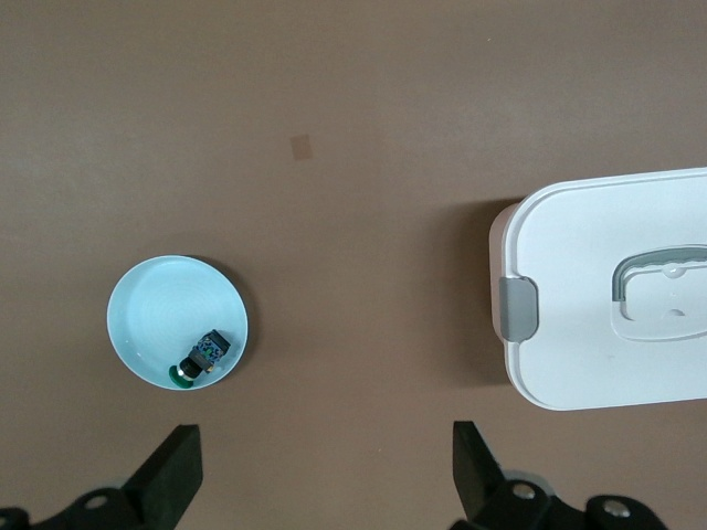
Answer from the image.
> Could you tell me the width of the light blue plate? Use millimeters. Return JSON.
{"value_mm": 187}
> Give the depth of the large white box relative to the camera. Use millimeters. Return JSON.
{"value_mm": 431}
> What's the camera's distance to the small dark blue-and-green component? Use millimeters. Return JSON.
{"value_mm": 557}
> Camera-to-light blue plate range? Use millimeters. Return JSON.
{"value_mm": 577}
